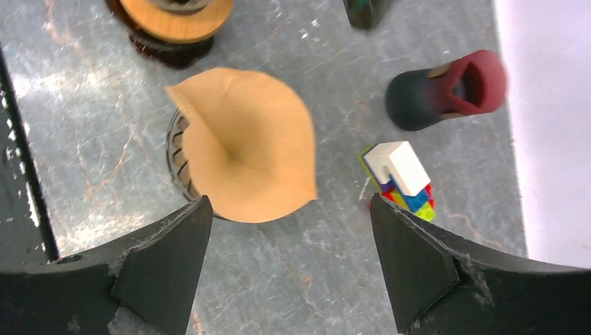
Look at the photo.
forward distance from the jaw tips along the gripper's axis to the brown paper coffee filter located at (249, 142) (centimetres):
10.3
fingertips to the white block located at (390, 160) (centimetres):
25.0
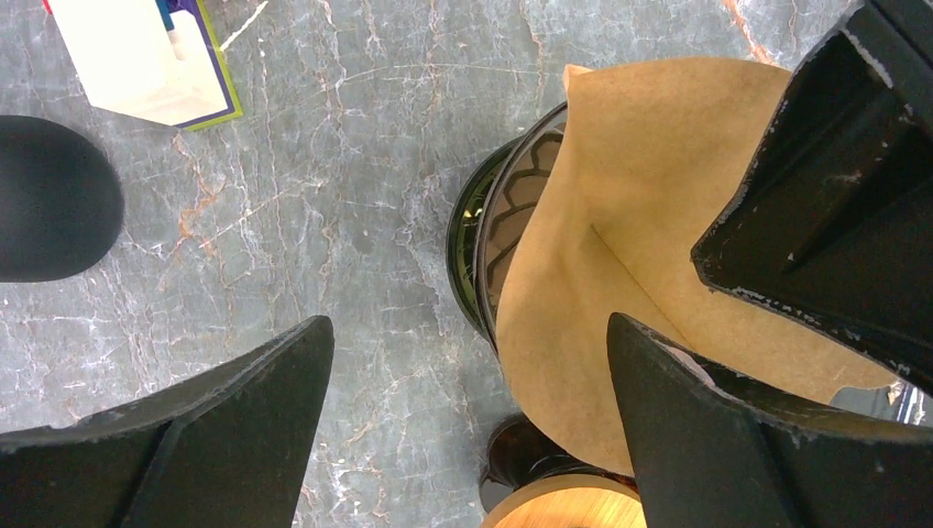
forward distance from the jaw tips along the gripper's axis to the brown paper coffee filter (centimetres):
2.0
